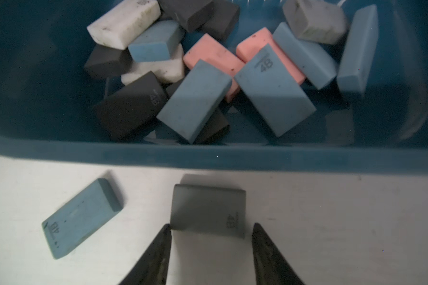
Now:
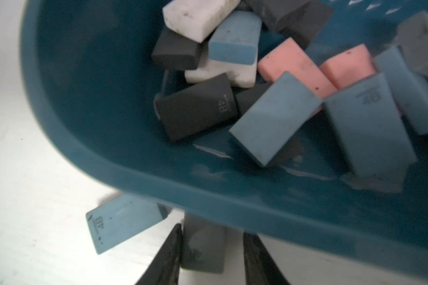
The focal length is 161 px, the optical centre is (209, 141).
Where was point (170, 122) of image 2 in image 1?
[110, 122]
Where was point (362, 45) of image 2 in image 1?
[264, 28]
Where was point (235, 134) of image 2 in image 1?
[161, 119]
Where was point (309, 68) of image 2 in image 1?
[224, 55]
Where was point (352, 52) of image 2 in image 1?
[256, 35]
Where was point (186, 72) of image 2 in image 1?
[122, 77]
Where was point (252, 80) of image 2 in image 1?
[179, 74]
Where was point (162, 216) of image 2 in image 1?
[113, 210]
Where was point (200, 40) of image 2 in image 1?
[122, 47]
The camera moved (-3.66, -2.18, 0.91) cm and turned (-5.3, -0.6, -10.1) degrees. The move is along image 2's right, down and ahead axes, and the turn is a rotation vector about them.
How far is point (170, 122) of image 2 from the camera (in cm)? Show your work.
Match in image 1: (110, 122)
Lens distortion: small
With the camera's turn undone = (110, 122) rotated by (5.3, 0.6, 10.1) degrees = (117, 90)
Disparity in x = 117 − 170 = -53 px
Pixels from centre = 117 − 209 = -92 px
Depth = (focal length × move right − pixels from centre × move ahead) ÷ disparity = (161 × (-3.66) − (-92) × 0.91) ÷ (-53) = (-589.26 − (-83.72)) ÷ (-53) = -505.54 ÷ (-53) = 9.5 cm
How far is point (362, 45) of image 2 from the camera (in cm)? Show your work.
Match in image 1: (264, 28)
Lens distortion: small, but non-square pixels can throw off triangulation
Depth by eye ≈ 9.1 cm
